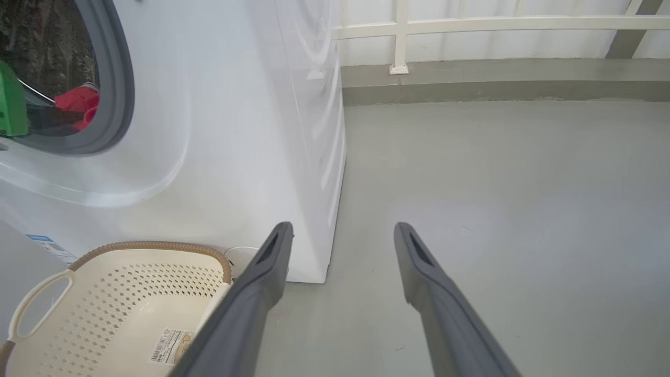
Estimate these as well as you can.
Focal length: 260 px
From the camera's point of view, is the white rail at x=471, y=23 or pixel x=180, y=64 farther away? the white rail at x=471, y=23
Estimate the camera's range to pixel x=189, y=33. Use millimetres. 178 mm
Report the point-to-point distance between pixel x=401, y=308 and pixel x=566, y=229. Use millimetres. 348 mm
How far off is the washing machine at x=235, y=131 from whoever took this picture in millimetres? 230 mm
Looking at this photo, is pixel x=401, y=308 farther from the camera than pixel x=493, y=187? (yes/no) no
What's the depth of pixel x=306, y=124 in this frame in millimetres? 293 mm
